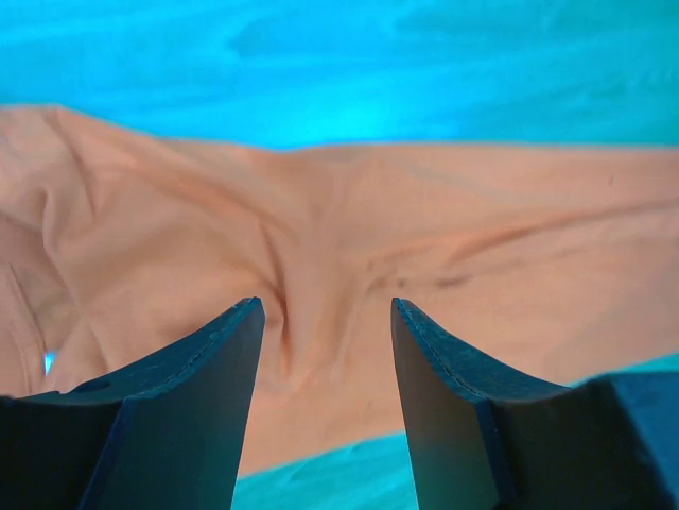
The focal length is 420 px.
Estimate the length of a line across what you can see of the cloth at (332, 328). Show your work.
Physical span ≈ 21.0 cm
Endpoints: (324, 450), (345, 145)
Apparent span = sqrt((345 - 324)^2 + (450 - 145)^2) = 306 px
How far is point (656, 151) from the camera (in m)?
0.357
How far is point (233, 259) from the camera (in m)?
0.257
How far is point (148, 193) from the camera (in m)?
0.237
